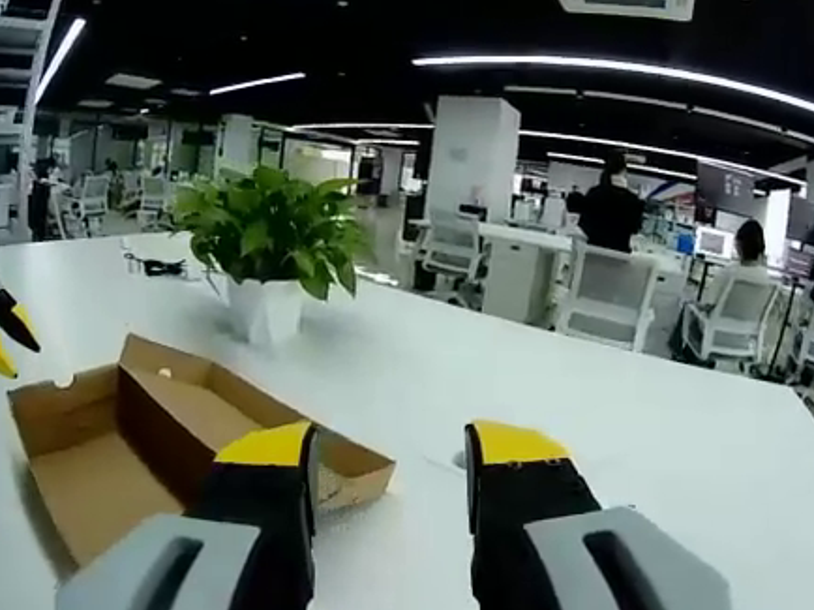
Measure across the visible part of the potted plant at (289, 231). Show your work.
Real span ≈ 26.4 cm
Endpoints: (222, 272), (347, 197)
Span in pixels = √((347 - 222)² + (272 - 197)²) = 146 px
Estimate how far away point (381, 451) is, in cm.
43.9
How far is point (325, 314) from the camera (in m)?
0.899
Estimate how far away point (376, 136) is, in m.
5.666
